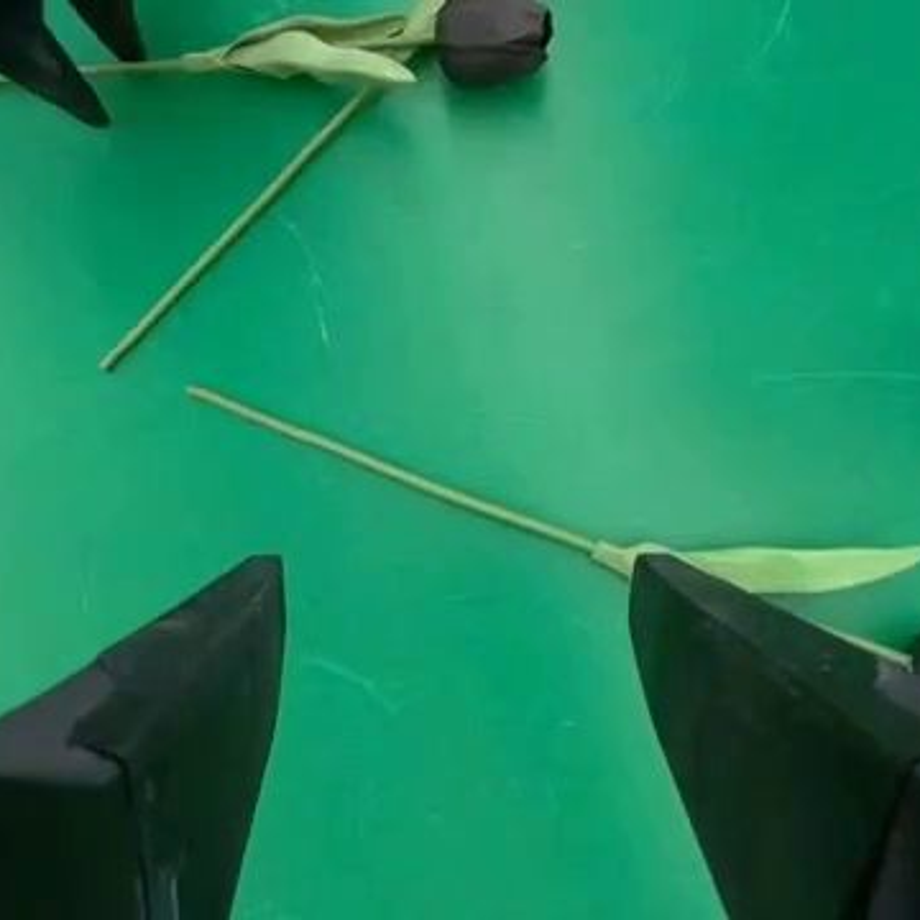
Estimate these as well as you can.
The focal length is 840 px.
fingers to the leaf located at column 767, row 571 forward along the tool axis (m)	0.18
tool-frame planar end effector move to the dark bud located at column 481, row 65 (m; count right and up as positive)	+0.03, +0.09
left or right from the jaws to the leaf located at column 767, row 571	right
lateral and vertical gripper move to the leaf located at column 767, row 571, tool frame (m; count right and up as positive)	+0.13, -0.09
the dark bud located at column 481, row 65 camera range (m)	0.35
